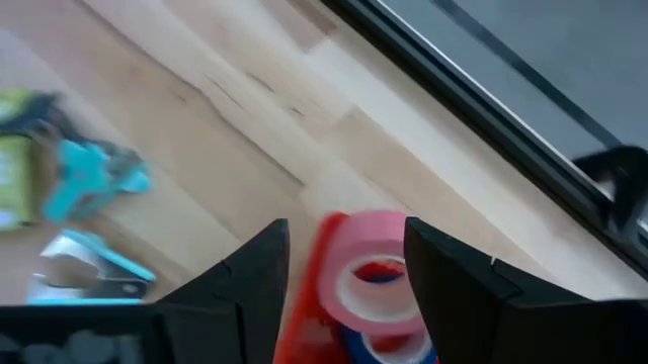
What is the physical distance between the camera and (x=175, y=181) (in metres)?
0.215

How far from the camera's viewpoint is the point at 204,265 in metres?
0.205

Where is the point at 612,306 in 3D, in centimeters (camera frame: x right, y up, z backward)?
(3.7, -1.6, -4.1)

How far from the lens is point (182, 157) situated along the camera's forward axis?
22.0 cm

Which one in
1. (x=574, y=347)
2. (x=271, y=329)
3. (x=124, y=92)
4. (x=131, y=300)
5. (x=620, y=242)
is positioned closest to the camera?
(x=574, y=347)

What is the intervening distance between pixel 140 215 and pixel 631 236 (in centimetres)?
34.1

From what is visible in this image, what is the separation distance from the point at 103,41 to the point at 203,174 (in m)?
0.121

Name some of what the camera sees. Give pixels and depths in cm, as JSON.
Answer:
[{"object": "blue roll", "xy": [390, 348], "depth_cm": 18.8}, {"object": "pink tape roll", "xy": [370, 275], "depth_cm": 18.8}]

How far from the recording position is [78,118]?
0.213m

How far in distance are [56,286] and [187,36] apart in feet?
0.600

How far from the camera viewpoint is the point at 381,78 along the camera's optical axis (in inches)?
10.41

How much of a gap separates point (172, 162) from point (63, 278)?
9.0 cm

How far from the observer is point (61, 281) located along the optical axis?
0.187m

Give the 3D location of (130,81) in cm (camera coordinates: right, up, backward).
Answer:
(-13.4, 7.0, -22.6)

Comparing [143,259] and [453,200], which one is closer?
[143,259]

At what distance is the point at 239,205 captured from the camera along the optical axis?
21.9 centimetres

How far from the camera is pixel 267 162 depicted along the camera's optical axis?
9.04 inches

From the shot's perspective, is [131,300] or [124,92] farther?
[124,92]
